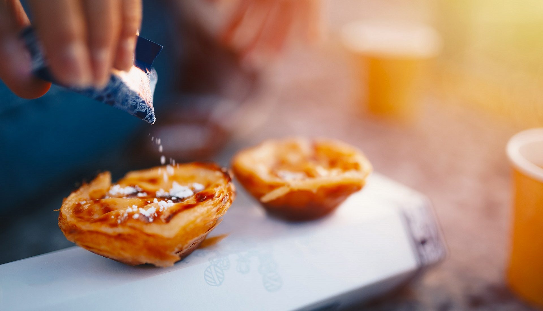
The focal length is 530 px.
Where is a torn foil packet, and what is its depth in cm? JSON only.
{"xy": [120, 81], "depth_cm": 21.3}
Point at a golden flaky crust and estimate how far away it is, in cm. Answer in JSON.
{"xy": [148, 213], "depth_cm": 23.8}
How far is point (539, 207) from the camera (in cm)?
29.9
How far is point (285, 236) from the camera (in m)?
0.28
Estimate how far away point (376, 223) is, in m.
0.30
